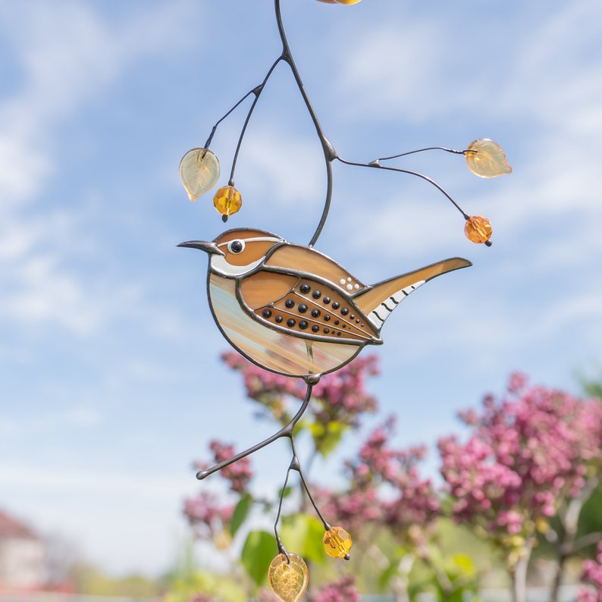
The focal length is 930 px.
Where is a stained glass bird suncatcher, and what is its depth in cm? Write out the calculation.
Pixel: (298, 302)
Edge pixels: (209, 288), (466, 265)
Apparent size = √((466 − 209)² + (288 − 265)²) = 258 px
Physical size ≈ 11.8 cm
Distance = focal length × physical size ÷ apparent size = 930 × 11.8 ÷ 258 = 42.5 cm
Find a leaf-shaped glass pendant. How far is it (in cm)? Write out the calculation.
Pixel: (199, 172)
Edge pixels: (193, 200), (203, 148)
Apparent size = √((203 − 193)² + (200 − 148)²) = 53 px
Physical size ≈ 2.5 cm
Distance = focal length × physical size ÷ apparent size = 930 × 2.5 ÷ 53 = 43.9 cm
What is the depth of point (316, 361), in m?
0.428
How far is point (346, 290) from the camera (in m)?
0.431
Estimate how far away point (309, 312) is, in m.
0.426
